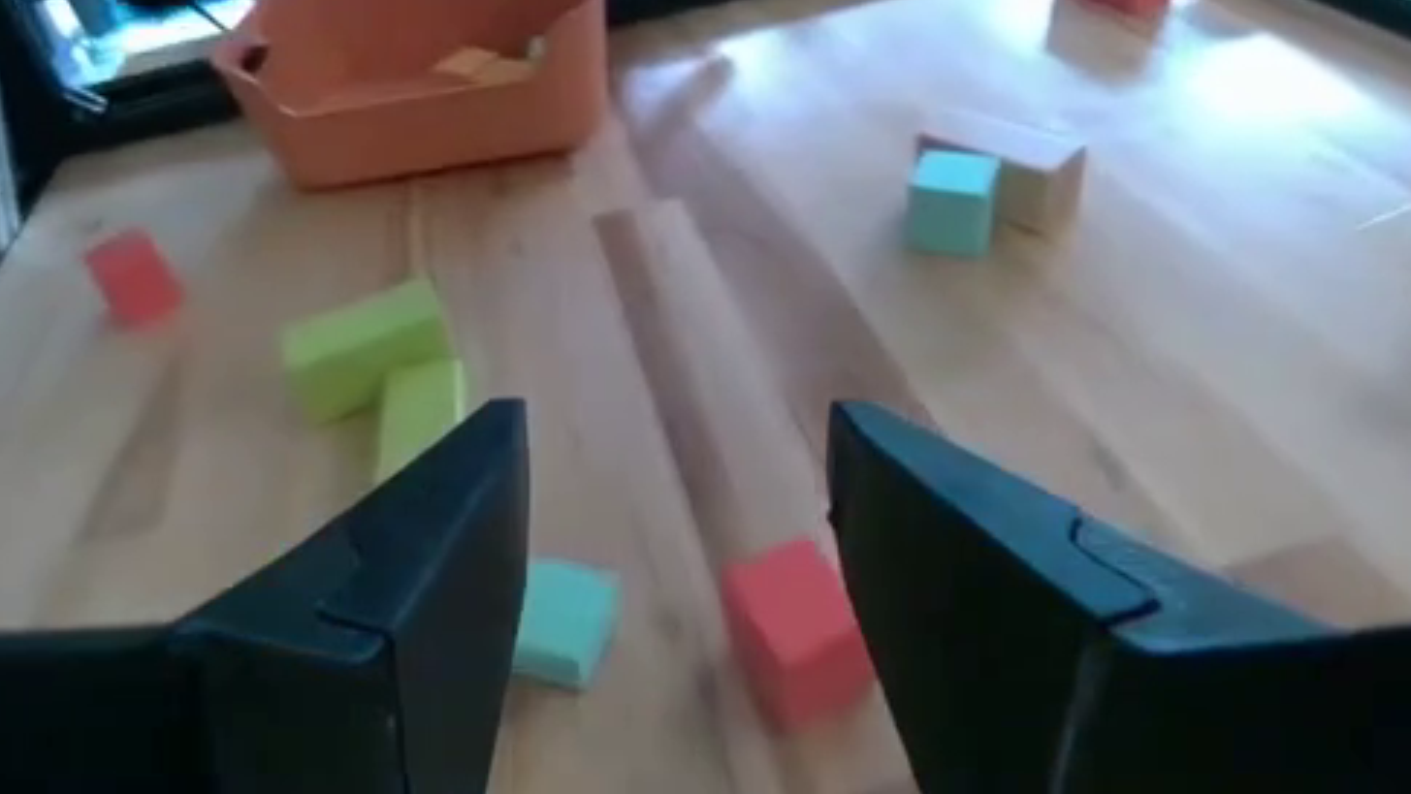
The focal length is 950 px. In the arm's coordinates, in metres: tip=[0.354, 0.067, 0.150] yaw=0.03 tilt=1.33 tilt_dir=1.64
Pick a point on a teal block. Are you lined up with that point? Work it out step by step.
Teal block: pixel (571, 594)
Spot straight below the gripper: below the picture
Offset right in the picture ≈ -0.043 m
Offset up in the picture ≈ 0.089 m
Picture right, in the arm's axes = (cos(yaw), sin(yaw)) = (cos(0.03), sin(0.03)) = (1.000, 0.030)
Picture up, in the arm's axes = (-sin(yaw), cos(yaw)) = (-0.030, 1.000)
Move = offset right * picture right + offset up * picture up = -0.043 * (1.000, 0.030) + 0.089 * (-0.030, 1.000) = (-0.046, 0.088) m
New position = tip + move = (0.354, 0.067) + (-0.046, 0.088) = (0.308, 0.155) m
Distance to move = sqrt((-0.046)^2 + 0.088^2) = 0.099 m
Lined up (within 0.02 m)? 0.099 >= 0.02, so no
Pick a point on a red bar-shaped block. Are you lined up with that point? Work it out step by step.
Red bar-shaped block: pixel (132, 274)
Spot straight below the gripper: below the picture
Offset right in the picture ≈ -0.250 m
Offset up in the picture ≈ 0.278 m
Picture right, in the arm's axes = (cos(yaw), sin(yaw)) = (cos(0.03), sin(0.03)) = (1.000, 0.030)
Picture up, in the arm's axes = (-sin(yaw), cos(yaw)) = (-0.030, 1.000)
Move = offset right * picture right + offset up * picture up = -0.250 * (1.000, 0.030) + 0.278 * (-0.030, 1.000) = (-0.258, 0.271) m
New position = tip + move = (0.354, 0.067) + (-0.258, 0.271) = (0.096, 0.338) m
Distance to move = sqrt((-0.258)^2 + 0.271^2) = 0.374 m
Lined up (within 0.02 m)? 0.374 >= 0.02, so no
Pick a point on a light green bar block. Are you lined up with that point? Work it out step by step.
Light green bar block: pixel (379, 335)
Spot straight below the gripper: below the picture
Offset right in the picture ≈ -0.115 m
Offset up in the picture ≈ 0.200 m
Picture right, in the arm's axes = (cos(yaw), sin(yaw)) = (cos(0.03), sin(0.03)) = (1.000, 0.030)
Picture up, in the arm's axes = (-sin(yaw), cos(yaw)) = (-0.030, 1.000)
Move = offset right * picture right + offset up * picture up = -0.115 * (1.000, 0.030) + 0.200 * (-0.030, 1.000) = (-0.121, 0.197) m
New position = tip + move = (0.354, 0.067) + (-0.121, 0.197) = (0.233, 0.264) m
Distance to move = sqrt((-0.121)^2 + 0.197^2) = 0.231 m
Lined up (within 0.02 m)? 0.231 >= 0.02, so no
